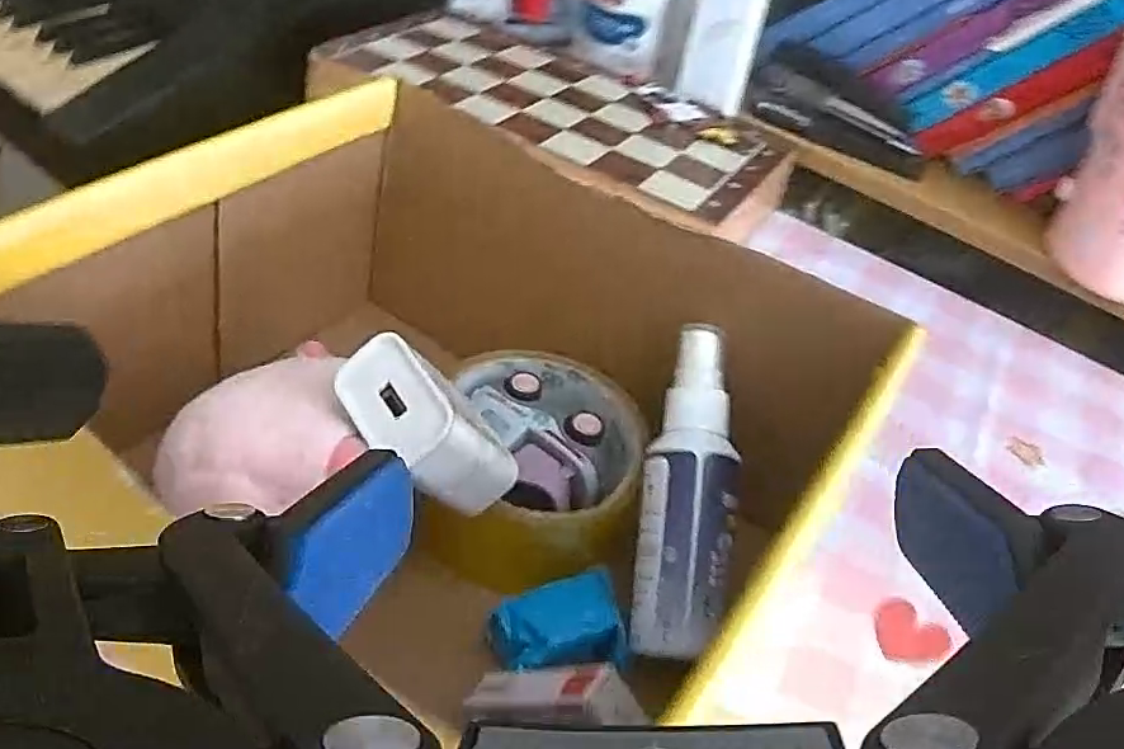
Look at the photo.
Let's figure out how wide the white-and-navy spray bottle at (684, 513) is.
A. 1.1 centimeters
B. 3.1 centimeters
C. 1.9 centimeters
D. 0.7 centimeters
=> B. 3.1 centimeters
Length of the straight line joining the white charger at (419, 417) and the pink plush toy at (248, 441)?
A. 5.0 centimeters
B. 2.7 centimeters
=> A. 5.0 centimeters
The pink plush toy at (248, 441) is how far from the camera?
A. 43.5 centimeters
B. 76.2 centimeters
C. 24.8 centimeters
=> C. 24.8 centimeters
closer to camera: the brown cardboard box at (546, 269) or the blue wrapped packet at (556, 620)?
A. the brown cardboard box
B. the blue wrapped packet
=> B. the blue wrapped packet
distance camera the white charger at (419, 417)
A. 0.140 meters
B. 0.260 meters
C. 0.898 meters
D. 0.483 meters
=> B. 0.260 meters
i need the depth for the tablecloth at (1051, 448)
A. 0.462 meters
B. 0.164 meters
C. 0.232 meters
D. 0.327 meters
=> A. 0.462 meters
